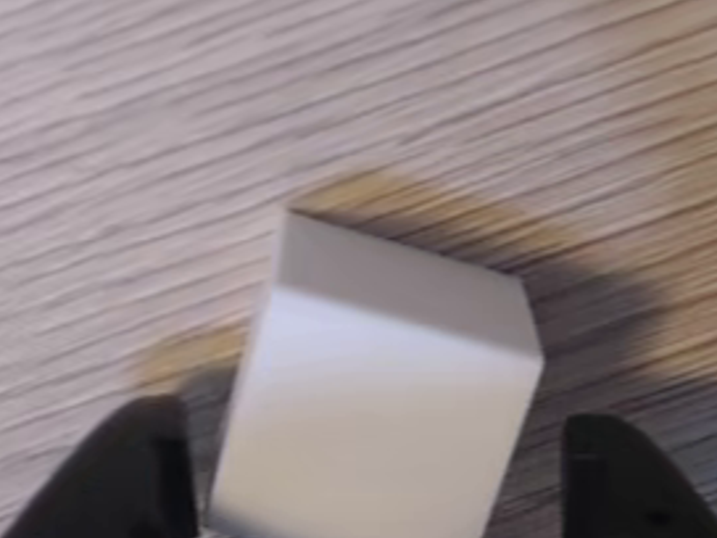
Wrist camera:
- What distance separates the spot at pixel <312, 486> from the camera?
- about 10.2 cm
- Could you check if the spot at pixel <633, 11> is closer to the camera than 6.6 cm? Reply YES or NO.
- NO
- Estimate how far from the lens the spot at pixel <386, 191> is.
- about 12.3 cm
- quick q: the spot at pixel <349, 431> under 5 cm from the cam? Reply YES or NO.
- NO
